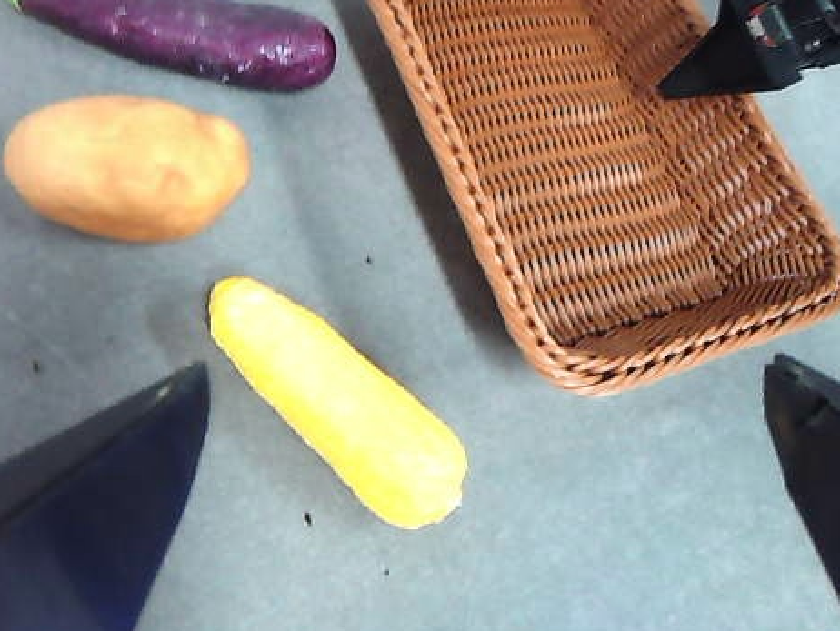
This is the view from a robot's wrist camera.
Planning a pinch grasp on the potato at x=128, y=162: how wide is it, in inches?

Around 2.4 in.

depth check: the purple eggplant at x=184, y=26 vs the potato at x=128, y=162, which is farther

The purple eggplant.

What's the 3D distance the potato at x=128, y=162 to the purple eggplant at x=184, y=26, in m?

Around 0.099 m.

